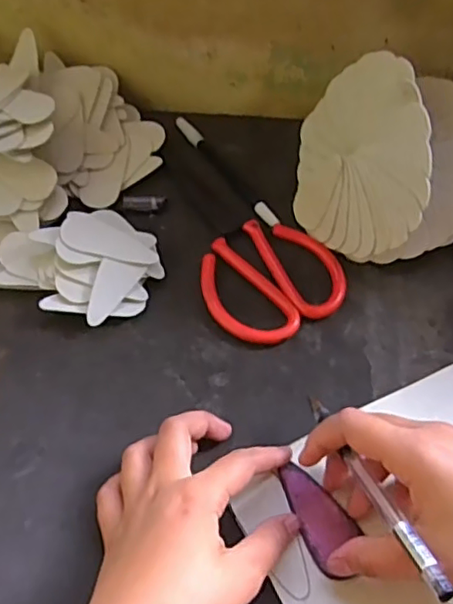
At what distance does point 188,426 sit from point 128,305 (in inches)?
4.32

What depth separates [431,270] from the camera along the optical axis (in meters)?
0.447

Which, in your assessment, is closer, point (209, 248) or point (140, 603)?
point (140, 603)

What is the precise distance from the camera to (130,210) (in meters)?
0.470

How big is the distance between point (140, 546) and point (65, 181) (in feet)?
0.975

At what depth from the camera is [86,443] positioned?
14.37 inches

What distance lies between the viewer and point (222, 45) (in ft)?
1.596

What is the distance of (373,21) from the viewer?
457 mm

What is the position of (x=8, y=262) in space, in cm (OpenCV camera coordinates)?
(-15.8, -2.9, 42.8)

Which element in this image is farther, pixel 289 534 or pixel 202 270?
pixel 202 270

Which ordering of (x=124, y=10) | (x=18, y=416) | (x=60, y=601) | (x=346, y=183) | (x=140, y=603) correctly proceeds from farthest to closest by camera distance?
1. (x=124, y=10)
2. (x=346, y=183)
3. (x=18, y=416)
4. (x=60, y=601)
5. (x=140, y=603)

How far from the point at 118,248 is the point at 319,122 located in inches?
7.10

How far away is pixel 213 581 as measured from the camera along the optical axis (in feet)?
0.914

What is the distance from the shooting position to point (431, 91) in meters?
0.424

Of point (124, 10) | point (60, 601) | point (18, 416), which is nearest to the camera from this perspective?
point (60, 601)

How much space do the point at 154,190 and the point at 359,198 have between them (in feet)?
0.545

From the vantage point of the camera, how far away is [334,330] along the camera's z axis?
1.367 feet

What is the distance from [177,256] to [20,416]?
0.157 metres

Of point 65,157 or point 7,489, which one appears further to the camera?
point 65,157

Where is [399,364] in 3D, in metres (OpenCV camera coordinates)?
(0.115, 0.041, 0.403)

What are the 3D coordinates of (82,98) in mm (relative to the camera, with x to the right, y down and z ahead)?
(-119, -168, 480)

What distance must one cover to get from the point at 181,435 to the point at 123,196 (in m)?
0.218

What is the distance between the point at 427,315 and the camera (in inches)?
16.74
